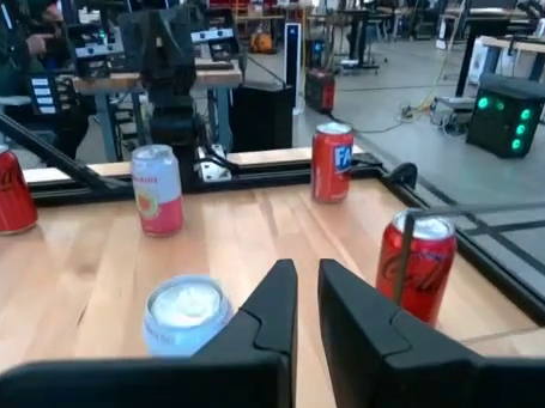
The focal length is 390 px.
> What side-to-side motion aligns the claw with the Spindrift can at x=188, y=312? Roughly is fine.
Left 61 mm.
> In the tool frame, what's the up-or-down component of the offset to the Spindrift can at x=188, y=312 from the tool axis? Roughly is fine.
Down 94 mm.
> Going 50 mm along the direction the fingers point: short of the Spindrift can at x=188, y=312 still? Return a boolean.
True
